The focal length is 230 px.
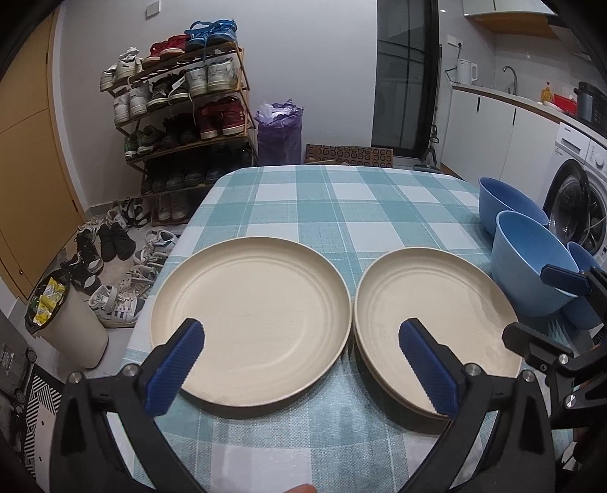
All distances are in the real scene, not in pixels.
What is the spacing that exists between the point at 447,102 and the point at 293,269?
2201 millimetres

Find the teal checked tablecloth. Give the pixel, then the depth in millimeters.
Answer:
[342,201], 413 millimeters

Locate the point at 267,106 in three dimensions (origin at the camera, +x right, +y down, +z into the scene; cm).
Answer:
(-13.9, -59.2, 81.0)

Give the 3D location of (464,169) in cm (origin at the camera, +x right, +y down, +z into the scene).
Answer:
(134.8, -68.5, 149.5)

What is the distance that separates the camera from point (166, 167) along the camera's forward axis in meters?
1.045

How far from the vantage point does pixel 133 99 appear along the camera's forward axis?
65.4 cm

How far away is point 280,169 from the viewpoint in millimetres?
539

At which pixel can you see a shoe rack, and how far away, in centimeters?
(178,110), 88.5 centimeters

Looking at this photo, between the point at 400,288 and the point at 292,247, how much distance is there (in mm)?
132

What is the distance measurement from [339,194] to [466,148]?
69.15 inches

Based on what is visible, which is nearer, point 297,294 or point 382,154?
point 297,294

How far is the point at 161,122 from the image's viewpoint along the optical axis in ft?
3.028

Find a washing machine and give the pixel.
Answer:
(581, 201)

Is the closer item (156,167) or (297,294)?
(297,294)

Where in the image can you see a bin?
[65,322]

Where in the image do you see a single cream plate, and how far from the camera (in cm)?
[250,317], 22.4 cm

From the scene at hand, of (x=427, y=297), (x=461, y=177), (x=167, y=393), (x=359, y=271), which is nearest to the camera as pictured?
(x=167, y=393)

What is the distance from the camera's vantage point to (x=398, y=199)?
425 mm

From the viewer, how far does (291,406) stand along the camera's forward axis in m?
0.157

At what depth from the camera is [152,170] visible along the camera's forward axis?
1052 mm

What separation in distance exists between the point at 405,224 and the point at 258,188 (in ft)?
0.954

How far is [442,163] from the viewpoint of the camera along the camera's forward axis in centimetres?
180.3
